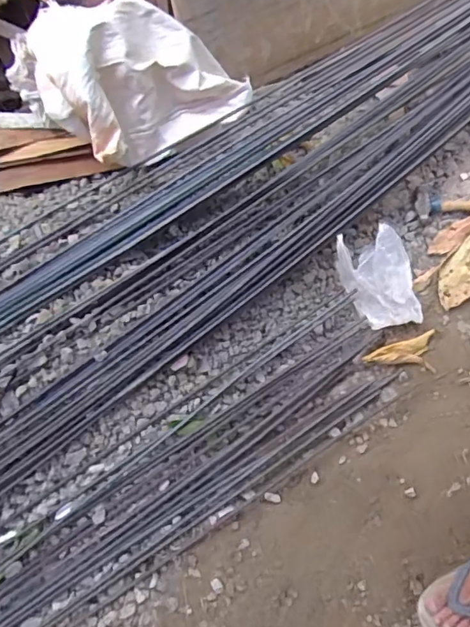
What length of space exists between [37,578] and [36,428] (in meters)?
0.32

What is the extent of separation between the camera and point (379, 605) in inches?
43.42

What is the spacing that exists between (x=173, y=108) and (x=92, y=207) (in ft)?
1.01

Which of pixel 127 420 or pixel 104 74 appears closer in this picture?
pixel 104 74

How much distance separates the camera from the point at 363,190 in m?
1.16

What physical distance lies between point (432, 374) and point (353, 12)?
3.150 ft

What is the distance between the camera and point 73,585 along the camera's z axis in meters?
1.17

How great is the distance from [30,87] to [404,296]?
3.372 ft

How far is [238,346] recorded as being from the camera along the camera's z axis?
1199 millimetres

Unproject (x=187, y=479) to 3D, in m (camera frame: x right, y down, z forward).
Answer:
(-0.104, 0.366, 1.182)

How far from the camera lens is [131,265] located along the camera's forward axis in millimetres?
1131

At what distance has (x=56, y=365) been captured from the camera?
1.14m

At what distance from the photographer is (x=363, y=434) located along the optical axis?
1.18 meters

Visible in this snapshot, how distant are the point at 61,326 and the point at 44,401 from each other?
0.552ft

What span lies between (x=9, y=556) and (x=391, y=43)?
4.824ft

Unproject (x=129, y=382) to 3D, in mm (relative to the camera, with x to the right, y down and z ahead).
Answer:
(-230, 147, 1153)

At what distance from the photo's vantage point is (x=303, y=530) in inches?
45.69

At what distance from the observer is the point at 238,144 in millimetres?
1156

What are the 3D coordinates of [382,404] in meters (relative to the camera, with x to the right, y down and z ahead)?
(0.343, 0.207, 1.177)

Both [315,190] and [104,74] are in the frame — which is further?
[315,190]
